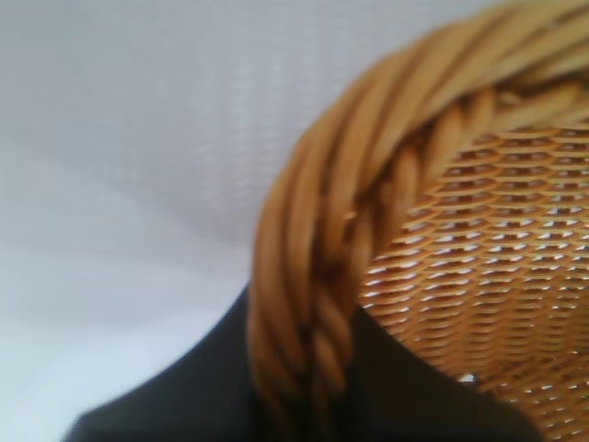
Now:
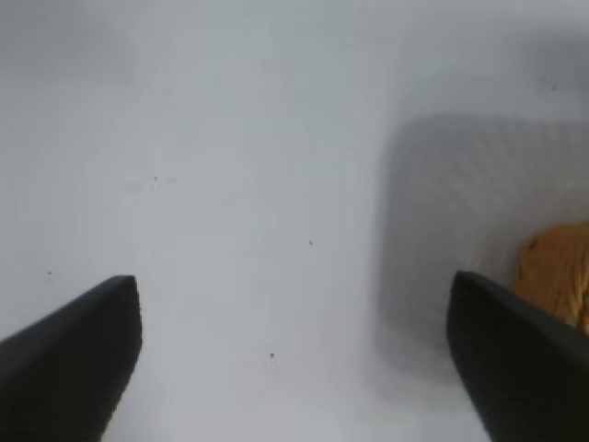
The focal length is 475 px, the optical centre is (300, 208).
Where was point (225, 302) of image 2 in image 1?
out of view
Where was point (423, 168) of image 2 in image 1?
out of view
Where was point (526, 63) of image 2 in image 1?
out of view
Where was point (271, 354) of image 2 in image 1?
out of view
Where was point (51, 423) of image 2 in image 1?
on the gripper
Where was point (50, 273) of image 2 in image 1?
out of view
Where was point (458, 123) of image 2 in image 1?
out of view
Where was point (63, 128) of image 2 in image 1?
out of view
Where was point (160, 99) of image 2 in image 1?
out of view
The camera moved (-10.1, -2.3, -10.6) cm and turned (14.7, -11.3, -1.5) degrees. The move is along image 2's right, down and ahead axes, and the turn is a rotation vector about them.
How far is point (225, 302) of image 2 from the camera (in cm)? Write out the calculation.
Match in image 1: out of view, so can't triangulate
Estimated depth ≈ 30.3 cm
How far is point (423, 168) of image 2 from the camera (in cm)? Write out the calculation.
Match in image 1: out of view, so can't triangulate
Estimated depth ≈ 29.7 cm
